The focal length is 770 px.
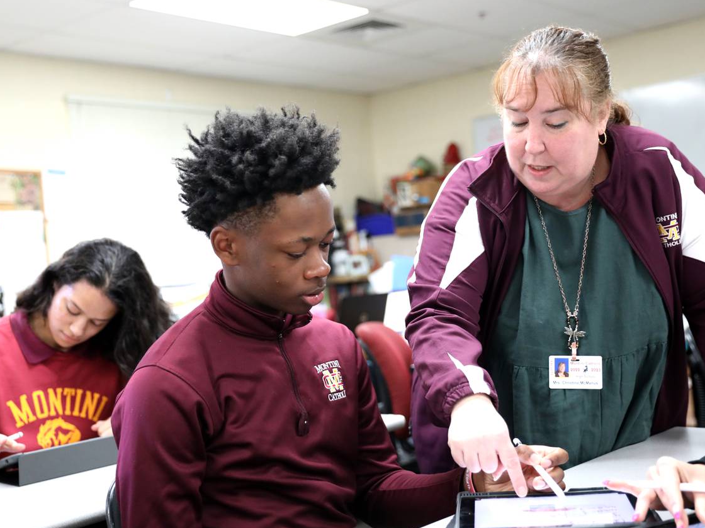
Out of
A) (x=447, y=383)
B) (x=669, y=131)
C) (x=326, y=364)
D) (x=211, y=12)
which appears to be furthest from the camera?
(x=669, y=131)

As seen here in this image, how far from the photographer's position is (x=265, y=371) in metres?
1.25

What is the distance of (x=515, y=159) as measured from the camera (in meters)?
1.31

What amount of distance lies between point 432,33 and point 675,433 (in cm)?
397

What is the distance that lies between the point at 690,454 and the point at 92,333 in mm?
1512

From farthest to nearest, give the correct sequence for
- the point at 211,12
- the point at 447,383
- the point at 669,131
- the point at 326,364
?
the point at 669,131, the point at 211,12, the point at 326,364, the point at 447,383

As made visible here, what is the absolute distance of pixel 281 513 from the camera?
1.20 m

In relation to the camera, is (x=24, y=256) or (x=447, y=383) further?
(x=24, y=256)

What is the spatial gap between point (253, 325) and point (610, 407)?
643 millimetres

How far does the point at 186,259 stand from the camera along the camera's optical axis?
18.6 feet

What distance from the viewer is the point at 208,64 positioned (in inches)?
215

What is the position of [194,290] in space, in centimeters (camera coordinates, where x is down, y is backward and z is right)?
(15, -441, -90)

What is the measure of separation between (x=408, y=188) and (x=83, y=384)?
4685mm

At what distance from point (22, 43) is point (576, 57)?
4131 millimetres

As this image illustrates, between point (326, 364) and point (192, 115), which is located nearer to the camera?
point (326, 364)

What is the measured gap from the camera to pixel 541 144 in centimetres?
127

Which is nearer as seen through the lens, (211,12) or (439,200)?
(439,200)

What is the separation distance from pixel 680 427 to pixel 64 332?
1537mm

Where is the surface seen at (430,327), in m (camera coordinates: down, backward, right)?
(0.10, -1.25, 0.13)

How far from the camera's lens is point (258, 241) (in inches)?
48.1

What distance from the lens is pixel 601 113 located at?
4.37 feet

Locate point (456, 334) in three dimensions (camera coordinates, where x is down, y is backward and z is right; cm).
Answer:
(11, -122, 17)

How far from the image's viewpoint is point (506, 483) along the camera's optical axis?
118cm
